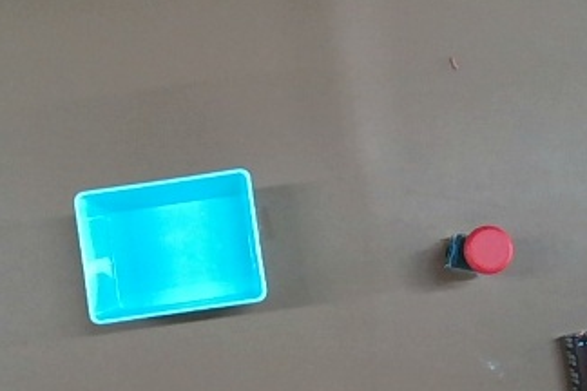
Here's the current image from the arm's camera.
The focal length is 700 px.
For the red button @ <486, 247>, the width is 0.038 meters.
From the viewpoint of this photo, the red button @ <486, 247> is 0.553 meters away.
